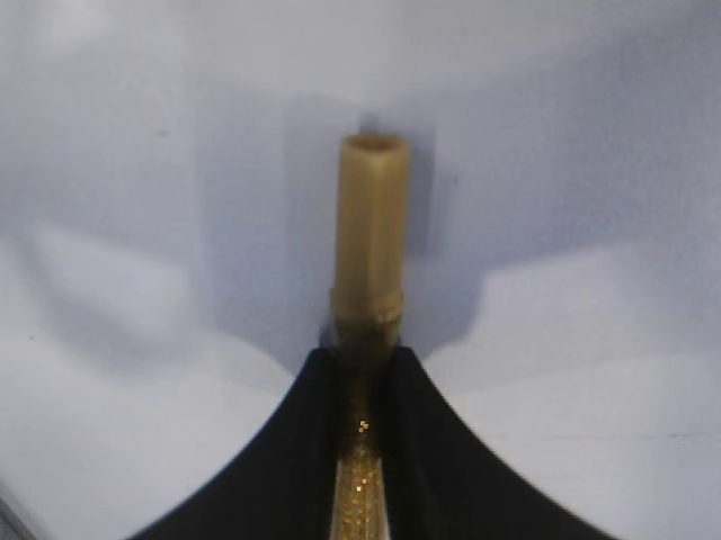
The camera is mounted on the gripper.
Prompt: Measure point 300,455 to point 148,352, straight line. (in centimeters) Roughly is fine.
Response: 6 cm

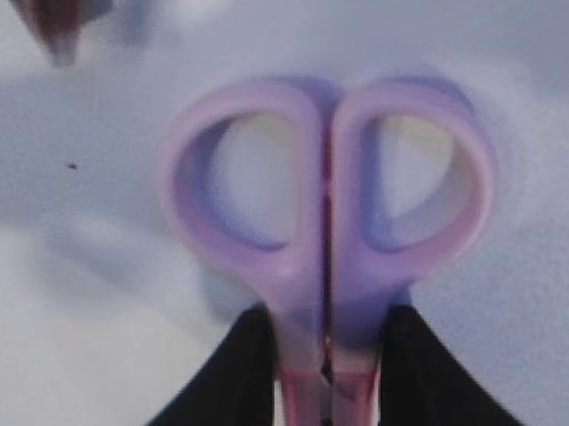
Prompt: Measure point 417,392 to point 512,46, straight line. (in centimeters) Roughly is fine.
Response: 5 cm

